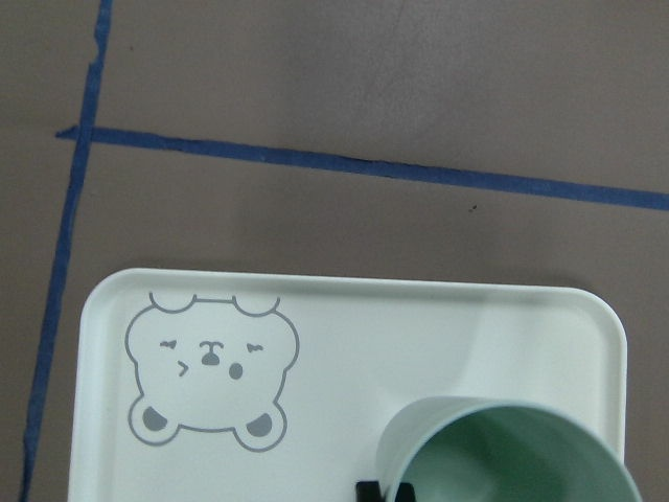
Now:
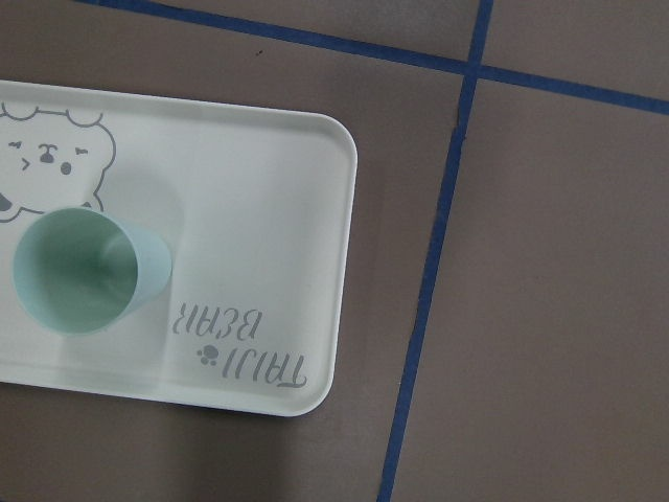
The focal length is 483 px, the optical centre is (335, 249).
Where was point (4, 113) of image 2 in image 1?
[153, 305]
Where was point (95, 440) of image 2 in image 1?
out of view
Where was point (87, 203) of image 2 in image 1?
[266, 415]
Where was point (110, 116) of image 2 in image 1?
[289, 301]
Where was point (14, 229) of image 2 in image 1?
[171, 454]
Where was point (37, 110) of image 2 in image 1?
[194, 299]
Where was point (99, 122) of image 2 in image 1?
[276, 310]
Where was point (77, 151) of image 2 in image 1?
[250, 347]
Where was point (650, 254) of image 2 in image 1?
out of view
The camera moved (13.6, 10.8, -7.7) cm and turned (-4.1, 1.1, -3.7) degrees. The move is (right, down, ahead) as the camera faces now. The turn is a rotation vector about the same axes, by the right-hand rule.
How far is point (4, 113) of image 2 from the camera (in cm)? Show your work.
In image 1: (153, 305)
Lens distortion: small
Corrected for the turn = (153, 305) rotated by (4.1, -1.1, 3.7) degrees = (141, 258)
Shift in y = 258 - 113 = 145 px
Pixels from centre = 258 - 249 = 9 px
Depth = (focal length × move down - pixels from centre × move ahead) / shift = (483 × 10.8 - 9 × (-7.7)) / 145 = (5216.4 - (-69.3)) / 145 = 5285.7 / 145 = 36.5 cm
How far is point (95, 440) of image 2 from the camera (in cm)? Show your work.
In image 1: out of view, so can't triangulate
Depth by eye ≈ 36.8 cm
